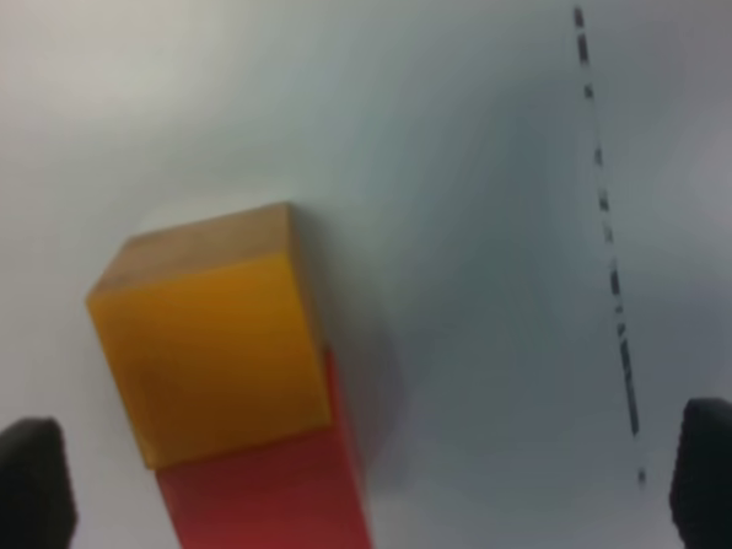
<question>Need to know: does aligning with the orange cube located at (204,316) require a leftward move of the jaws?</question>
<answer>yes</answer>
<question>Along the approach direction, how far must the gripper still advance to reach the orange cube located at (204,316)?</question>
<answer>around 0.034 meters</answer>
